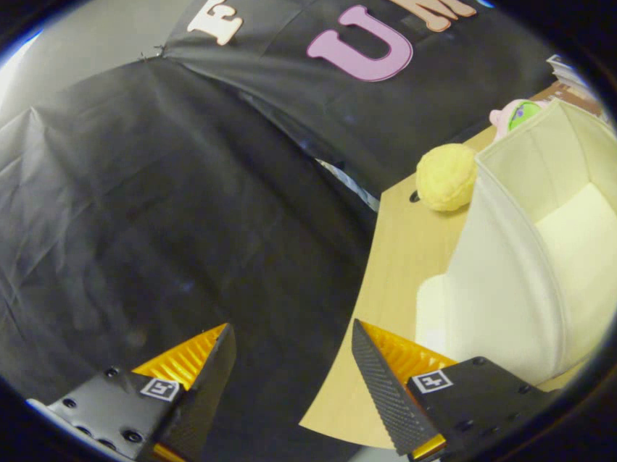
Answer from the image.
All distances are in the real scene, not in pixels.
need distance the spot at (336, 242) to the spot at (394, 121)
Answer:
about 540 millimeters
How far do you reckon the spot at (301, 188) is from the spot at (368, 303)?
Answer:
about 493 millimeters
What's the camera's distance to the spot at (301, 188)?
Answer:
about 799 millimeters
From the camera, how far is the spot at (336, 242)?
Answer:
about 809 millimeters
How far does the spot at (367, 166) lie from the point of view of this shot?
Answer:
about 897 millimeters
What's the range from the camera to the spot at (394, 121)?
Answer:
about 717 millimeters
what depth is the spot at (368, 303) at
Answer:
about 484 millimeters
Let me know the depth of the spot at (245, 371).
Answer:
about 455 millimeters
